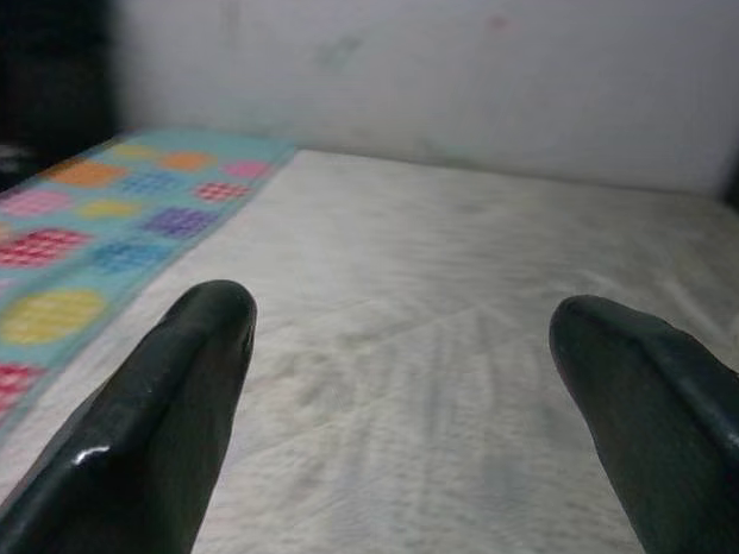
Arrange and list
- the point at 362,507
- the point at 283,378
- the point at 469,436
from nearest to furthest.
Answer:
the point at 362,507, the point at 469,436, the point at 283,378

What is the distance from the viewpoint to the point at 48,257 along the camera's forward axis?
0.852 m

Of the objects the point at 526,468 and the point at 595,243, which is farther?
the point at 595,243

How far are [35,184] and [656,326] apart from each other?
1.318 m

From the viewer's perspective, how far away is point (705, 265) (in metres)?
1.008

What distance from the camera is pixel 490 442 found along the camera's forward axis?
0.571m

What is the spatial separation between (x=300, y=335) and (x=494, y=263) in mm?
431

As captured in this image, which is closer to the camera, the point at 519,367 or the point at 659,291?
the point at 519,367

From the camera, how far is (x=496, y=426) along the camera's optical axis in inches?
23.37

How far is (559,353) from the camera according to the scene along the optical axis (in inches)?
4.07

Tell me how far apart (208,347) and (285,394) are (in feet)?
1.859

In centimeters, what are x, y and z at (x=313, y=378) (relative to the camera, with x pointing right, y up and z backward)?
(-7.4, -13.6, -64.7)

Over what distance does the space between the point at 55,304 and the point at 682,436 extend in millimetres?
854

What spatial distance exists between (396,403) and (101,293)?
50.8 centimetres

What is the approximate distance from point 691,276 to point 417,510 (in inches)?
31.52

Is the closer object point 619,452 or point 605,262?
point 619,452

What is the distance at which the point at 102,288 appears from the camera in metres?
0.785

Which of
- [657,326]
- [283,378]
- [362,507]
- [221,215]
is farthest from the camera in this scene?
[221,215]

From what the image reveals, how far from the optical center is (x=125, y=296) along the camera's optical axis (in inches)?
30.42

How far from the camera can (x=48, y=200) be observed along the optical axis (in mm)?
1039

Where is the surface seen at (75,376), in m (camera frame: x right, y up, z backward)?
(-0.378, -0.128, -0.624)

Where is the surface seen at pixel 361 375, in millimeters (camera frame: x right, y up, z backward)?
(-11, -133, -656)

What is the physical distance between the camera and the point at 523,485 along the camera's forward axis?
0.525m
